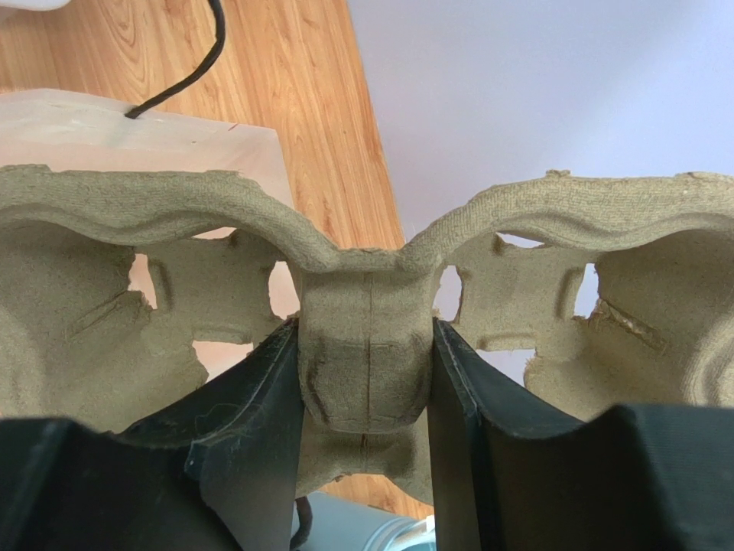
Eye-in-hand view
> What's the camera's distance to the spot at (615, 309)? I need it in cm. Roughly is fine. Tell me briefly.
In camera coordinates, the spot at (615, 309) has a depth of 16 cm.
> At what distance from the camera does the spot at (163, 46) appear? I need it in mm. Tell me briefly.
Seen from the camera, the spot at (163, 46) lies at a depth of 509 mm.
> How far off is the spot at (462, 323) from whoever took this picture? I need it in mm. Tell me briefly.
The camera is separated from the spot at (462, 323) by 170 mm.
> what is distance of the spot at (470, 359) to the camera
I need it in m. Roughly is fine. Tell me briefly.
The spot at (470, 359) sits 0.11 m from the camera.
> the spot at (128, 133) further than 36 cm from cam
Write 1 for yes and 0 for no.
1
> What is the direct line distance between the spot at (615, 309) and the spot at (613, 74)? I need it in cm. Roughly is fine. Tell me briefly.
Measured point to point, the spot at (615, 309) and the spot at (613, 74) are 44 cm apart.
